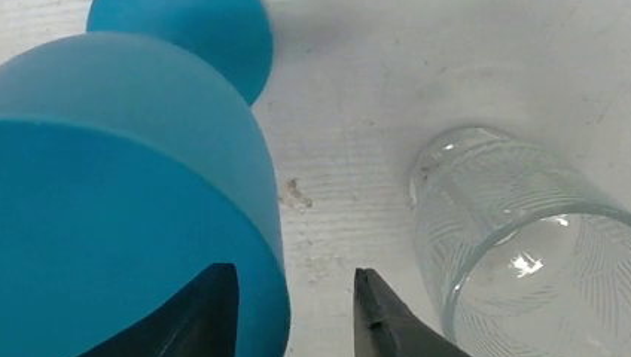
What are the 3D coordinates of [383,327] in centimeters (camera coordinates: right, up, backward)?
(1.1, -2.3, -10.0)

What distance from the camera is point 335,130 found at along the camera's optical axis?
282mm

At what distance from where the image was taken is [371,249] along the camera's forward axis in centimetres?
29.8

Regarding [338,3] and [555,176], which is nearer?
[555,176]

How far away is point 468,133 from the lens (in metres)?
0.280

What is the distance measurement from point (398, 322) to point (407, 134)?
18.5cm

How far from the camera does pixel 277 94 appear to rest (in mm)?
277

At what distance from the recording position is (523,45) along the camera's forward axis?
0.270 m

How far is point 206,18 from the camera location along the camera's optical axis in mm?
264

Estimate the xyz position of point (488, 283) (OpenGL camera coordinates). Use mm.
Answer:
(71, -43, -263)

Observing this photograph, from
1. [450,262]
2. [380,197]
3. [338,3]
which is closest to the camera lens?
[450,262]

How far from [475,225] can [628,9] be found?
14.3cm

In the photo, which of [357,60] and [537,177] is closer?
[537,177]

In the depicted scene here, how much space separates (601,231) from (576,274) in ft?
0.126

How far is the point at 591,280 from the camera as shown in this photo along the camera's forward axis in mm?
216

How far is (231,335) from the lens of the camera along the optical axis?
0.128m

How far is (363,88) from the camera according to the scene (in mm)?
276

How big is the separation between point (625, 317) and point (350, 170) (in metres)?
0.131

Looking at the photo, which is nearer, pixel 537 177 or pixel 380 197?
pixel 537 177

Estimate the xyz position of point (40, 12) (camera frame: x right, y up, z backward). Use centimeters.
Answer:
(-11.3, 6.8, -26.6)

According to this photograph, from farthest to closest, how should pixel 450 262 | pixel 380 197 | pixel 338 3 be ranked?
1. pixel 380 197
2. pixel 338 3
3. pixel 450 262

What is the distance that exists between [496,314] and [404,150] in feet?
0.277

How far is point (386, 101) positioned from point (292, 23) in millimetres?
51
